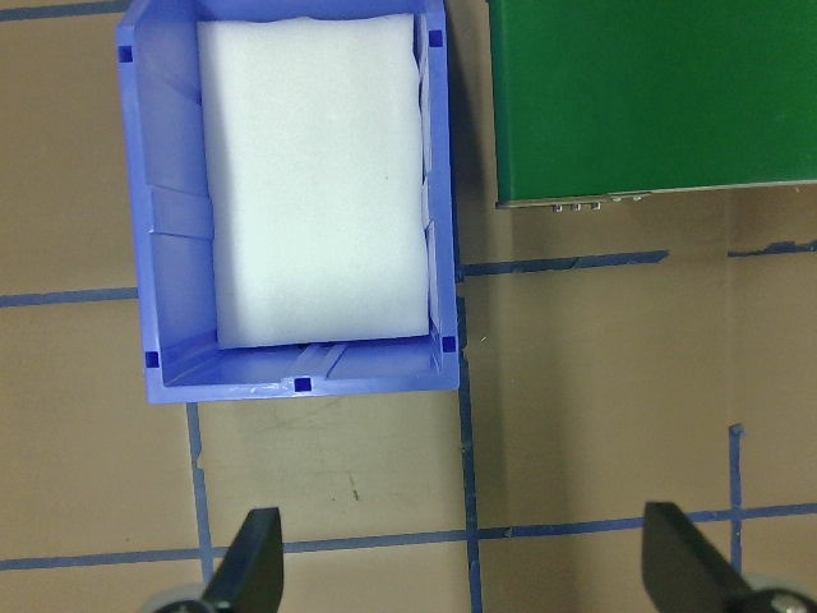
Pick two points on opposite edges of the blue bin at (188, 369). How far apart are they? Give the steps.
Real size ≈ 20.2 cm
Edge pixels: (131, 202), (450, 190)
Apparent size = √((450 - 131)² + (202 - 190)²) = 319 px
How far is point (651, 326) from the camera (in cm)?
52.0
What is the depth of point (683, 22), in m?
0.427
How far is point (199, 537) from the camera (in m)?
0.540
